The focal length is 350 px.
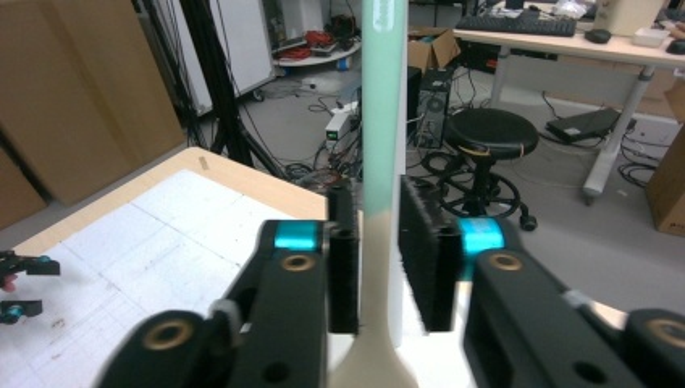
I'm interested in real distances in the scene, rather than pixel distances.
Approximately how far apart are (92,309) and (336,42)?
2.95m

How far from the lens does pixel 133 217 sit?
2.177 ft

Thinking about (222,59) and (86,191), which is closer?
(222,59)

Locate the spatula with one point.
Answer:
(380,97)

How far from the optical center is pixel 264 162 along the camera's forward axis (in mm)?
1730

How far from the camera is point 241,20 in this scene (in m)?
2.43

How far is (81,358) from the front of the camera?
449mm

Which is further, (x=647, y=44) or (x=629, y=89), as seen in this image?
(x=629, y=89)

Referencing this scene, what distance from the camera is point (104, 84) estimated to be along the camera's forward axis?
173.0 cm

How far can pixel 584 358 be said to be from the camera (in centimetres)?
4.7

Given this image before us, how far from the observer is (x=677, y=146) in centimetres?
141.1

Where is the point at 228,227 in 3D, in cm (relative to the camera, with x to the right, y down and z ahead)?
(-20.0, 5.9, 61.9)

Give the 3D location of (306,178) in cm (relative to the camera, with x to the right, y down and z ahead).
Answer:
(-19.1, -8.0, 188.0)

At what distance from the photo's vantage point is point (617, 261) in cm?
128.4

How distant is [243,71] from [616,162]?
7.724 ft

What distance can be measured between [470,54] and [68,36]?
2.57 metres

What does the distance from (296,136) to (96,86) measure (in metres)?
1.08

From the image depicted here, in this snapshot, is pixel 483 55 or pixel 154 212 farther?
pixel 483 55
